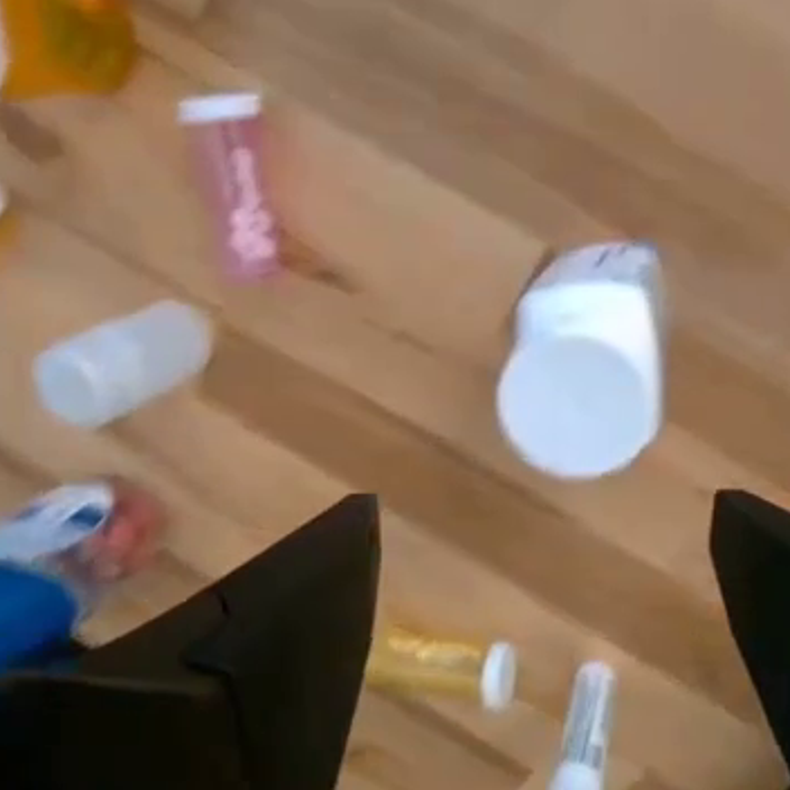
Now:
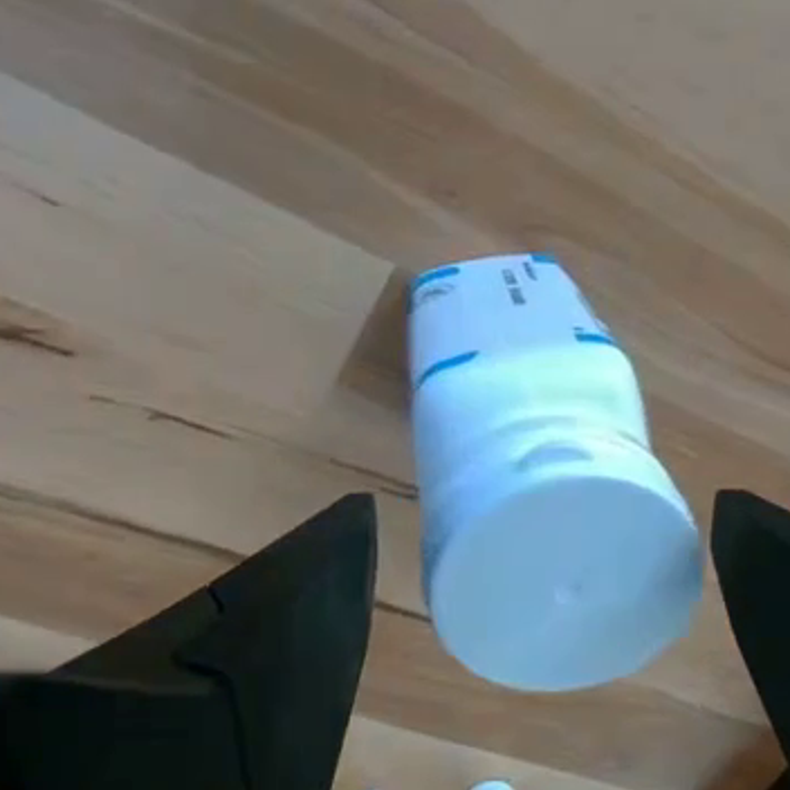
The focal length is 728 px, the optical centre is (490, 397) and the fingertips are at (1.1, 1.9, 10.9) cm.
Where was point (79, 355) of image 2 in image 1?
[359, 293]
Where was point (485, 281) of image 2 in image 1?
[590, 254]
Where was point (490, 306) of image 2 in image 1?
[588, 265]
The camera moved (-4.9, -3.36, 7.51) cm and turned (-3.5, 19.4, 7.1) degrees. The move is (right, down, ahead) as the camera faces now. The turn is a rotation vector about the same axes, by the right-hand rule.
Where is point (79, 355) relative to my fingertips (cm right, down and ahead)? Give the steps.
Match in image 1: (359, 293)
Lens distortion: small
Without the rotation = (359, 293) rotated by (3.5, -19.4, -7.1) degrees = (56, 266)
Shift in y = 266 - 355 = -89 px
Pixels from centre = 266 - 397 = -131 px
Depth = (focal length × move down - pixels from centre × move ahead) / shift = (728 × (-3.36) - (-131) × 7.51) / (-89) = (-2446.08 - (-983.81)) / (-89) = -1462.27 / (-89) = 16.4 cm
Right of the camera = (x - centre x) × depth / focal length = (79 - 490) × 16.4 / 728 = -9.3 cm
Down from the camera = (y - centre y) × depth / focal length = (355 - 397) × 16.4 / 728 = -0.9 cm
Offset = (right, down, depth) - fingertips = (-9.3, -0.9, 16.4) - (1.1, 1.9, 10.9) = (-10.4, -2.8, 5.5) cm
Between the fingers? no
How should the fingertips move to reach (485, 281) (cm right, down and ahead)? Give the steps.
Match in image 1: (590, 254)
Lens distortion: small
Without the rotation = (590, 254) rotated by (3.5, -19.4, -7.1) degrees = (319, 208)
Shift in x = 319 - 485 = -166 px
Pixels from centre = 319 - 490 = -171 px
Depth = (focal length × move right - pixels from centre × move ahead) / shift = (728 × (-4.9) - (-171) × 7.51) / (-166) = (-3567.2 - (-1284.21)) / (-166) = -2282.99 / (-166) = 13.8 cm
Right of the camera = (x - centre x) × depth / focal length = (485 - 490) × 13.8 / 728 = -0.1 cm
Down from the camera = (y - centre y) × depth / focal length = (281 - 397) × 13.8 / 728 = -2.2 cm
Offset = (right, down, depth) - fingertips = (-0.1, -2.2, 13.8) - (1.1, 1.9, 10.9) = (-1.2, -4.1, 2.9) cm
Between the fingers? no
